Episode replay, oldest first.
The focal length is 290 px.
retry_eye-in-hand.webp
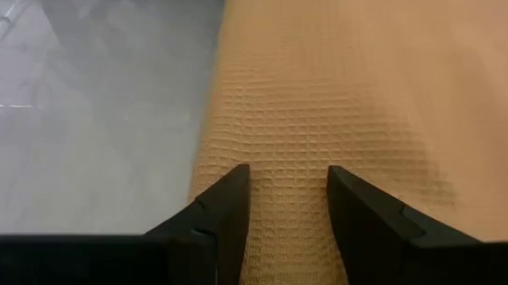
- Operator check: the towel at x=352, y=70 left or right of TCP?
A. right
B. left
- A
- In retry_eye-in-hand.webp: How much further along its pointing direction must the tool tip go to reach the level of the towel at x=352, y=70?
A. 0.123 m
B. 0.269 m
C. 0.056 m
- C
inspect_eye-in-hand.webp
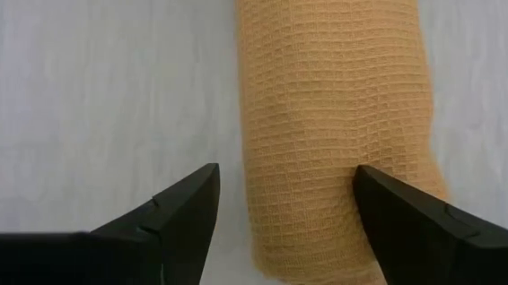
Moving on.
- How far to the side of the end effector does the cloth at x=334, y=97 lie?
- 0.016 m right.
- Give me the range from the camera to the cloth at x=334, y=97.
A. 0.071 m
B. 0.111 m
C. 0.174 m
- B
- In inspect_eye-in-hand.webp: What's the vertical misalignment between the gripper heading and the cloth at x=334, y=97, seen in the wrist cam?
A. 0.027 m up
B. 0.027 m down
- A
